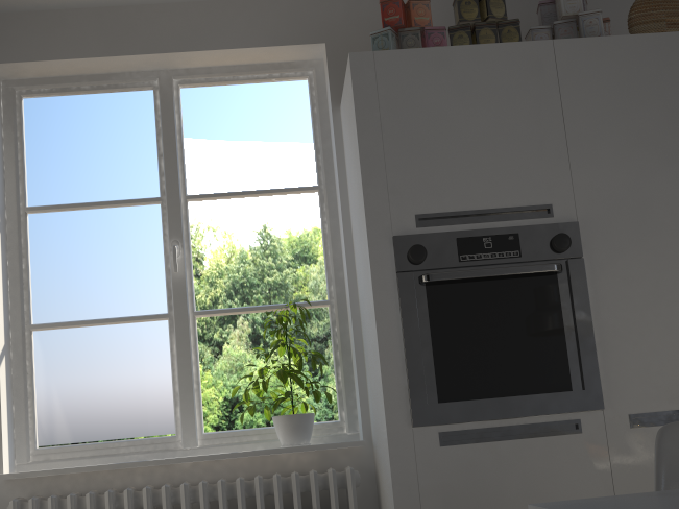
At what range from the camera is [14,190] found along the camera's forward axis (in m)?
3.61

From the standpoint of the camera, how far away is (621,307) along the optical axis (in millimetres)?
2965

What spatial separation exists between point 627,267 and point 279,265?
961 centimetres

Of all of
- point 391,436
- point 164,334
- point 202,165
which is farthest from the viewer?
point 202,165

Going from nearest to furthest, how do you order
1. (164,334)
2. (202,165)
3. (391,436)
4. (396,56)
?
1. (391,436)
2. (396,56)
3. (164,334)
4. (202,165)

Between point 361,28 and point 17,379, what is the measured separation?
1.89 metres

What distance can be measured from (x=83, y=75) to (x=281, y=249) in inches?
347

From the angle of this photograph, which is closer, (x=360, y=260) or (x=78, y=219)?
(x=360, y=260)

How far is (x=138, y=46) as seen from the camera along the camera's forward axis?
3.60 metres

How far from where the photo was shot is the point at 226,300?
12.1 meters

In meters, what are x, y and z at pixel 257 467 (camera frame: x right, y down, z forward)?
(-0.30, 0.77, 3.29)

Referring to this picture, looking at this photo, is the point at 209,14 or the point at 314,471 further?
the point at 209,14

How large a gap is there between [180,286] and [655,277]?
173cm

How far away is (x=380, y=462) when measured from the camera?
311 centimetres

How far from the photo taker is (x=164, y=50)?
3601mm

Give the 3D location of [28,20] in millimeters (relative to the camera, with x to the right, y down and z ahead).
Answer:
(-1192, -896, 3596)

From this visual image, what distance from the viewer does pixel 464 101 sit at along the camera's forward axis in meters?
3.08

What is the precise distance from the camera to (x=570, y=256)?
2977mm

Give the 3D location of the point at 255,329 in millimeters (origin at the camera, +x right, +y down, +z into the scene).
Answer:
(-1112, 983, 12128)

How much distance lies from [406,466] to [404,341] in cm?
39

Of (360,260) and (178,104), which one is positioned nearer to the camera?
(360,260)

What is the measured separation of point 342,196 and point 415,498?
122 cm

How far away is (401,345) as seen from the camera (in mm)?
2897
